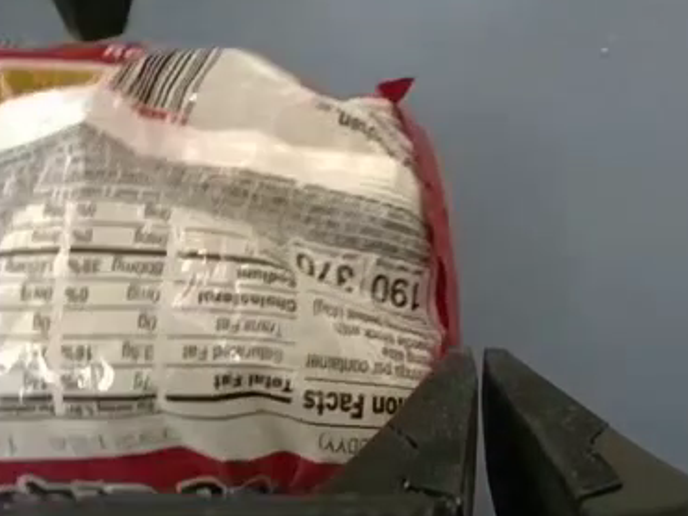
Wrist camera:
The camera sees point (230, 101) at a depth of 113 mm.
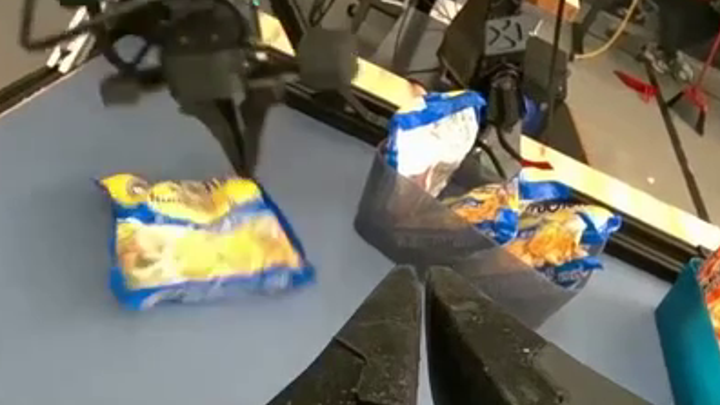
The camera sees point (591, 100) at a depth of 3287 mm.
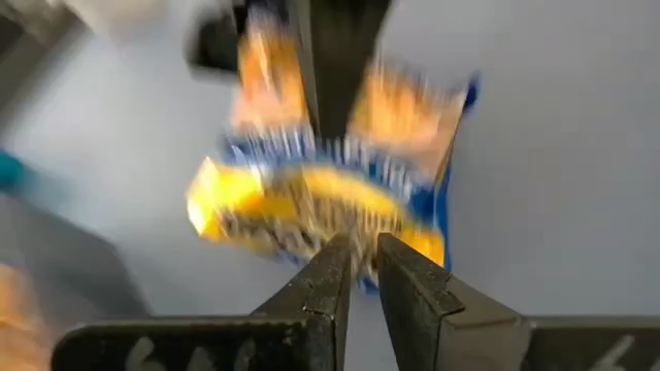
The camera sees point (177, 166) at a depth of 254 mm.
